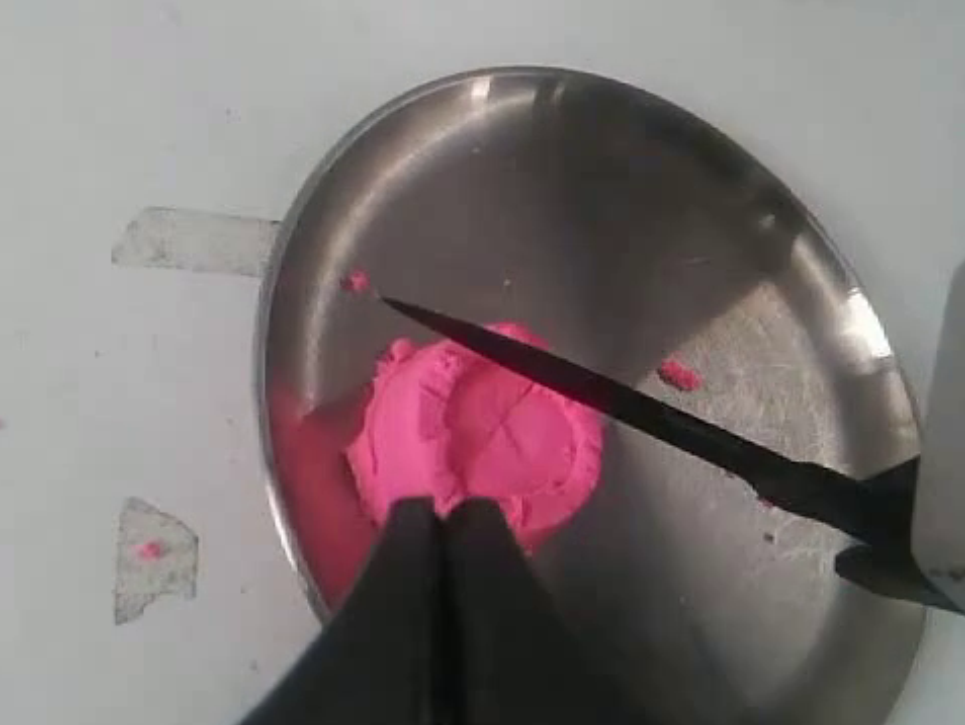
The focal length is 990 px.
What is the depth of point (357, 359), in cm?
31.1
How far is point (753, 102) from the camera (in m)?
0.448
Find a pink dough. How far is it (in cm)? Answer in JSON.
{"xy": [460, 430], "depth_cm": 28.3}
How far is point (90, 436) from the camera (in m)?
0.269
